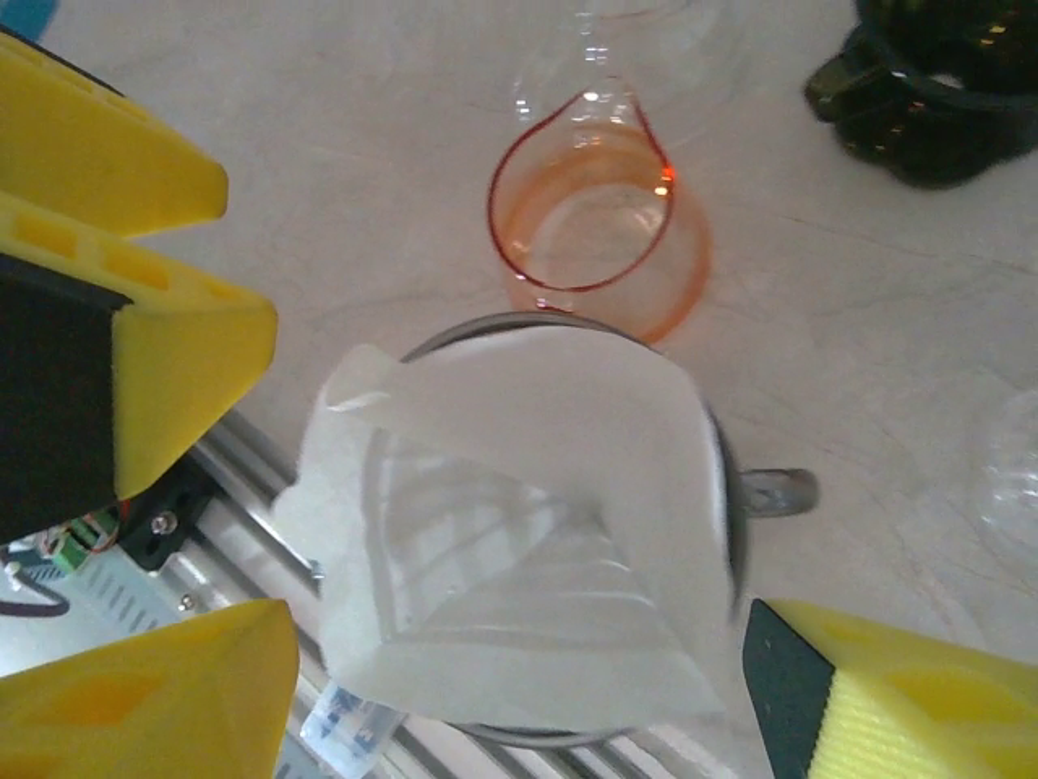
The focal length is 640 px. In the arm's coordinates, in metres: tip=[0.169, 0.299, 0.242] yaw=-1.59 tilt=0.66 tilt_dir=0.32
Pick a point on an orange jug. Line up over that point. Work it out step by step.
Orange jug: pixel (600, 228)
Where the gripper would land: (640, 531)
Gap right in the image ≈ -0.013 m
Gap up in the image ≈ 0.157 m
Image right, in the arm's axes = (cos(yaw), sin(yaw)) = (cos(-1.59), sin(-1.59)) = (-0.019, -1.000)
Image up, in the arm's axes = (-sin(yaw), cos(yaw)) = (1.000, -0.019)
Move = gap right × image right + gap up × image up = -0.013 × (-0.019, -1.000) + 0.157 × (1.000, -0.019) = (0.157, 0.010) m
Goal = tip + move = (0.169, 0.299) + (0.157, 0.010) = (0.326, 0.309) m
Distance to move = √(0.157² + 0.010²) = 0.157 m
Already lined up (within 0.02 m)? 0.157 ≥ 0.02, so no
